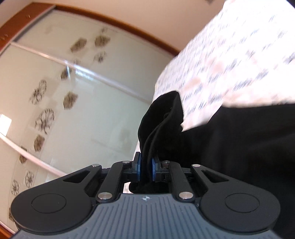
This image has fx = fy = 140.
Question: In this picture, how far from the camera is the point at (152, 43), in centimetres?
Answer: 142.5 centimetres.

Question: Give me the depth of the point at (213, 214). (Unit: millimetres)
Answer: 43 millimetres.

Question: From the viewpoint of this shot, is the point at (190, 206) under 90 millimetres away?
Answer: Yes.

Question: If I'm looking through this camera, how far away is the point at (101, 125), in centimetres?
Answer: 94.9 centimetres.

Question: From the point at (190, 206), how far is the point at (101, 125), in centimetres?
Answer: 96.1 centimetres.

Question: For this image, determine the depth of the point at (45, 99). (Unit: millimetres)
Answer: 821 millimetres.

